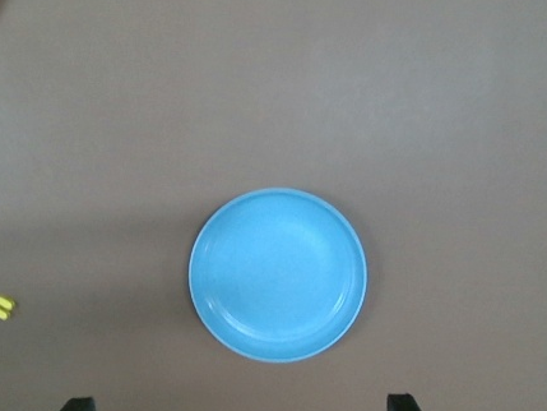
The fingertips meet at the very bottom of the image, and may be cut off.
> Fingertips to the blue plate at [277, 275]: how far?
40.4 centimeters.
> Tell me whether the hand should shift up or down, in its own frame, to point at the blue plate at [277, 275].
Down.
